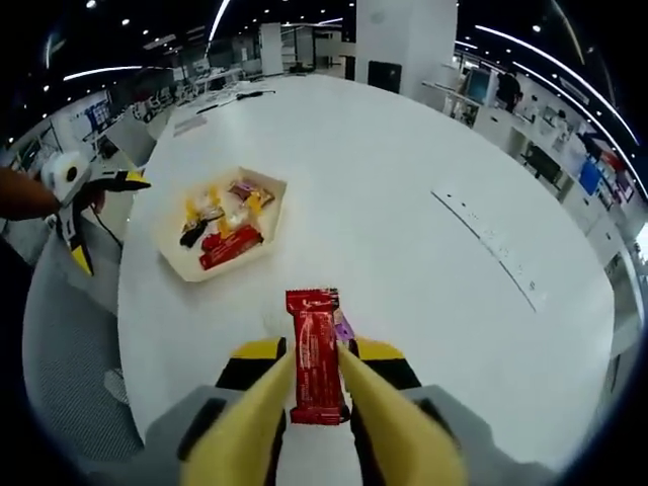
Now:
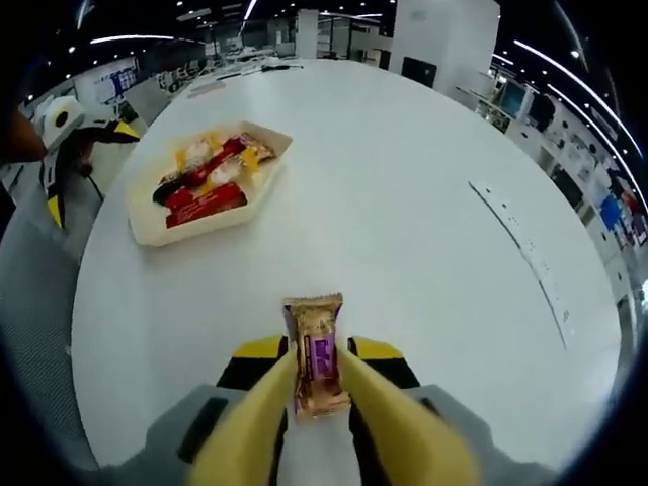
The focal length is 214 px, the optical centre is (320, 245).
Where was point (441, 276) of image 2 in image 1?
[411, 273]
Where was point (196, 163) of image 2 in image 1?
[211, 210]
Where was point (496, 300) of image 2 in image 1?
[458, 283]
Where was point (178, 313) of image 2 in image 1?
[228, 328]
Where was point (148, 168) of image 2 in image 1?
[166, 216]
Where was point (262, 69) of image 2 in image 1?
[237, 98]
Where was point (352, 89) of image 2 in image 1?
[325, 112]
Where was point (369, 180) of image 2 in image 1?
[349, 207]
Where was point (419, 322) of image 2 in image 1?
[397, 306]
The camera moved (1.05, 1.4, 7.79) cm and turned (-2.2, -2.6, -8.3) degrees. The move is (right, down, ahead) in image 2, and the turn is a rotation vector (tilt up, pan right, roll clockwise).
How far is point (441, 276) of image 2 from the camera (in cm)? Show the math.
Match in image 1: (411, 273)
Lens distortion: too large to triangulate
Estimated depth ≈ 16.7 cm
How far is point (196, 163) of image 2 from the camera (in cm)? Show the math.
Match in image 1: (211, 210)
Lens distortion: too large to triangulate
Estimated depth ≈ 22.4 cm
